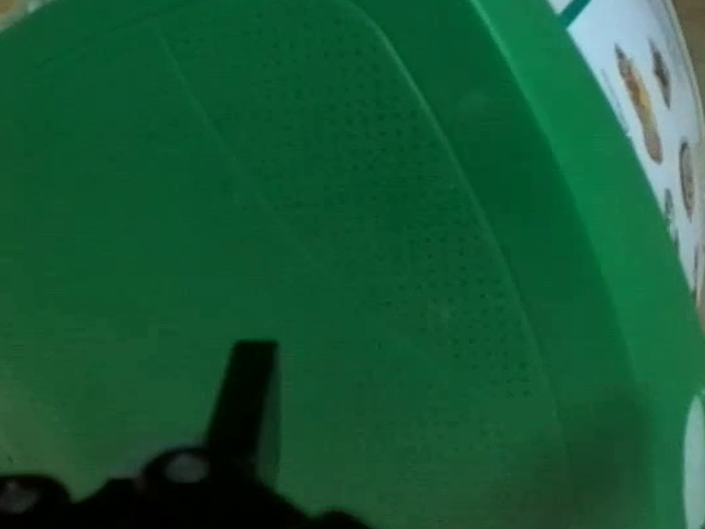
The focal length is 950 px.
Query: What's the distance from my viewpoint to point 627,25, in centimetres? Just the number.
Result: 28.8
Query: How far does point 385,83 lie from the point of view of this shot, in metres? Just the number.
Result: 0.173
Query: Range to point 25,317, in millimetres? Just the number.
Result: 250
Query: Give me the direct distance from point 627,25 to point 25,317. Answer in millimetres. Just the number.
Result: 193
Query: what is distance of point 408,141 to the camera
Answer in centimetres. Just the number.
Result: 17.7
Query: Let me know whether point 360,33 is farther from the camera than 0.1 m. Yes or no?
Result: yes
